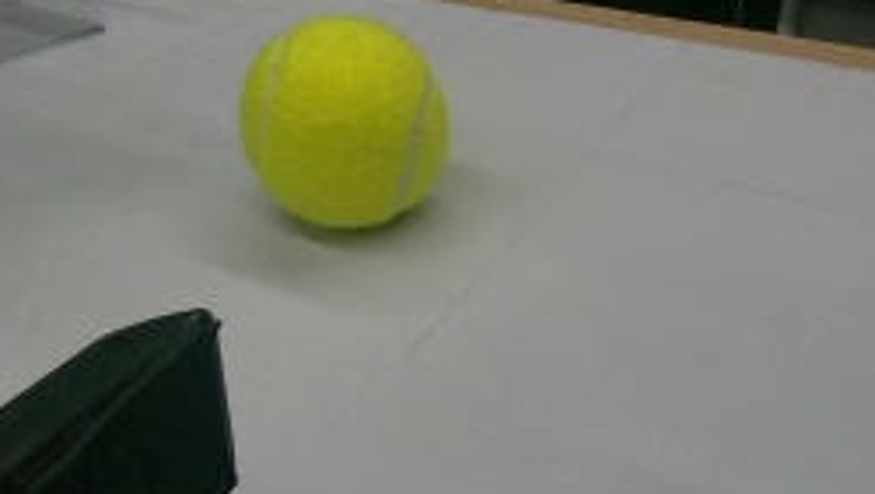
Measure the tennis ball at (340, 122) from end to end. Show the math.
True size ≈ 6.2 cm
Edge pixels: (239, 122), (446, 122)
Size in pixels = 446 - 239 = 207 px
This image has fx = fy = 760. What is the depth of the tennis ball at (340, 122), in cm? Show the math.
Depth = focal length × true size / size in pixels = 760 × 6.2 / 207 = 22.8 cm
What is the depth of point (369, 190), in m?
0.23
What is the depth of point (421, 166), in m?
0.24
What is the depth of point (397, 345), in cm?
21.3
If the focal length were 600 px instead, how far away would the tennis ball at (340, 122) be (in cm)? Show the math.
Depth = focal length × true size / size in pixels = 600 × 6.2 / 207 = 18.0 cm
